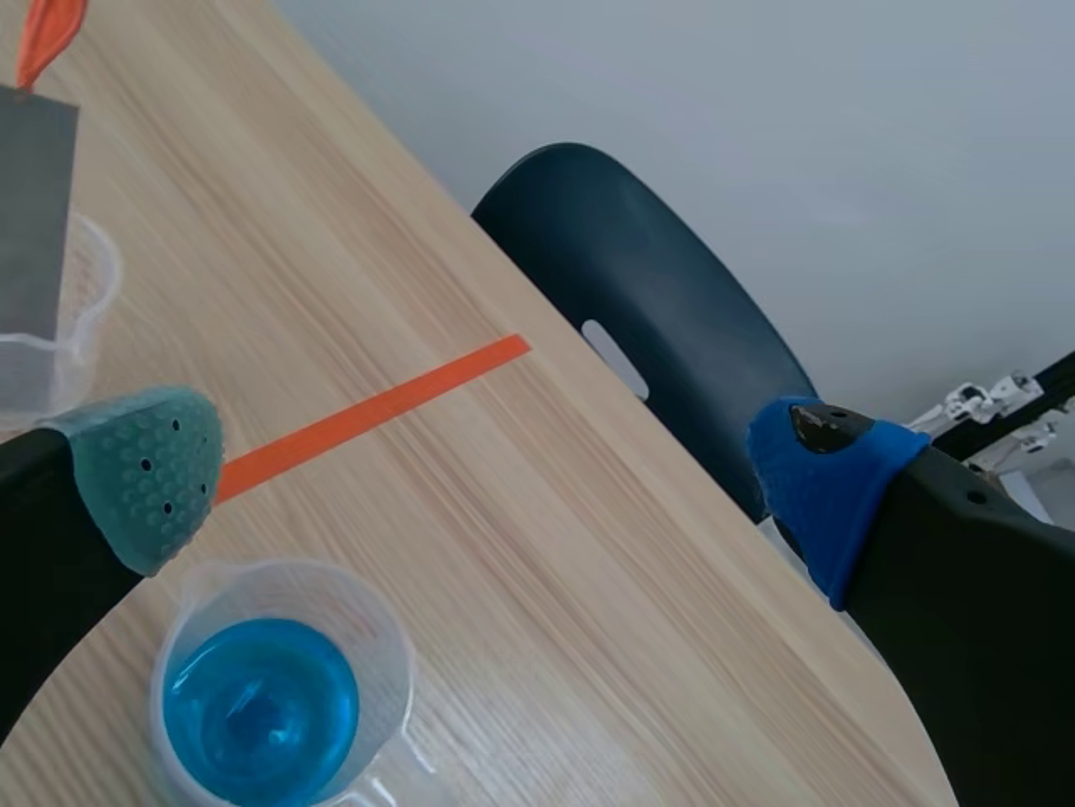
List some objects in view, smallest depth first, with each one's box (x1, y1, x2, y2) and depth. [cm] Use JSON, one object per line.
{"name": "gray rectangular plate", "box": [0, 86, 77, 409], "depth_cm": 29.4}
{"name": "clear plastic measuring cup", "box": [149, 560, 452, 807], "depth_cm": 31.8}
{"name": "clear plastic measuring cup", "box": [0, 214, 121, 432], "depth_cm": 32.3}
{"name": "orange tape strip", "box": [217, 335, 531, 504], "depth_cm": 37.9}
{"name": "dark blue chair", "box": [474, 143, 815, 521], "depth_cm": 68.7}

